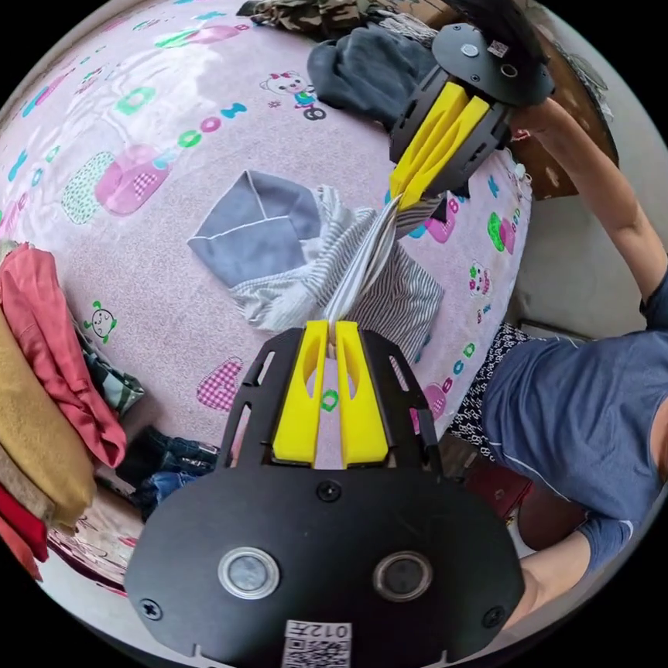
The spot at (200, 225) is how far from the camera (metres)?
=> Approximately 0.290 metres.
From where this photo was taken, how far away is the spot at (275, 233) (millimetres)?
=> Roughly 342 millimetres from the viewpoint.
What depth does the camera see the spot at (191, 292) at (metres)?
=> 0.305 metres from the camera.
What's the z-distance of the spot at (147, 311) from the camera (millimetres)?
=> Maybe 279 millimetres.
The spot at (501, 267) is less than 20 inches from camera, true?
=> no
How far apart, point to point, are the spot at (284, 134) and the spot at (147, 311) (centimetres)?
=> It's about 41.4 centimetres.
